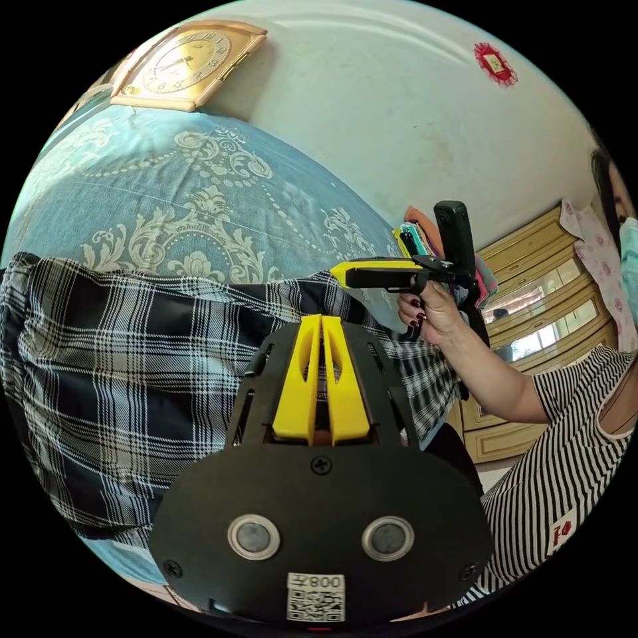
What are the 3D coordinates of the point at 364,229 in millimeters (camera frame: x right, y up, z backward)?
(149, 334, -597)

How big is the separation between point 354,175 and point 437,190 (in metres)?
0.49

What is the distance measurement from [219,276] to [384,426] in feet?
0.71

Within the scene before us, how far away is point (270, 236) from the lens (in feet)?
0.90

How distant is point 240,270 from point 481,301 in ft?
4.70

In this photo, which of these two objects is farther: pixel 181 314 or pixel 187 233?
pixel 187 233

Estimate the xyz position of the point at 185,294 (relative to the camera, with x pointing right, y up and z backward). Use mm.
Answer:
(-126, 29, -144)

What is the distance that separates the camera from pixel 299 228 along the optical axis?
0.34 metres

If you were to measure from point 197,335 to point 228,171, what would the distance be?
32.7 centimetres

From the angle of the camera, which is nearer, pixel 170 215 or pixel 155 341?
pixel 155 341

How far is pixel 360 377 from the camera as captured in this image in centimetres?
8.2

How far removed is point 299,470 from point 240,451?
0.02 metres

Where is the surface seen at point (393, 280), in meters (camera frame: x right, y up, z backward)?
(0.079, 0.050, -0.197)

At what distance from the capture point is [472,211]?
2.792ft

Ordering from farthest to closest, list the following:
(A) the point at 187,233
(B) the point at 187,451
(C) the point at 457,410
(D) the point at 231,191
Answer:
(C) the point at 457,410 → (D) the point at 231,191 → (A) the point at 187,233 → (B) the point at 187,451

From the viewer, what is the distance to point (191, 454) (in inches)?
4.12

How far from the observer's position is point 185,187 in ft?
0.61

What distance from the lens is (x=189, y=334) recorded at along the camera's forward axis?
0.14 meters

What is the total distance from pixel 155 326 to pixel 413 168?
42.04 inches

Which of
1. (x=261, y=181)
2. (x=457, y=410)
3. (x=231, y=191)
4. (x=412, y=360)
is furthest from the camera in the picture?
(x=457, y=410)

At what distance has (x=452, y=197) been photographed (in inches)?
30.43

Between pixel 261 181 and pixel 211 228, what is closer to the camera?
pixel 211 228

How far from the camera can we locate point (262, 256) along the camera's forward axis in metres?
0.25
